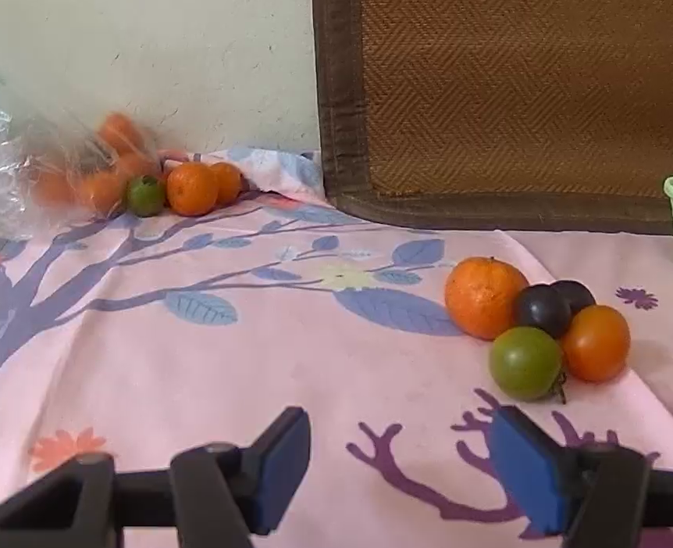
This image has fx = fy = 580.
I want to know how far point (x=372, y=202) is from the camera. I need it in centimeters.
The depth is 40.3 centimeters.
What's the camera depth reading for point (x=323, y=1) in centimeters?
Roughly 40.4 centimeters from the viewpoint.
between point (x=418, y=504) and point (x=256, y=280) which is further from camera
It would be point (x=256, y=280).
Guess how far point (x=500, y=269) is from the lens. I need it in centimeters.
Roughly 24.5 centimeters.
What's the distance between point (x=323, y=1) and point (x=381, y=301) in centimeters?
I'd say 25.1 centimeters.
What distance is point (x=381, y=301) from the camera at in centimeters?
Maybe 28.2 centimeters.
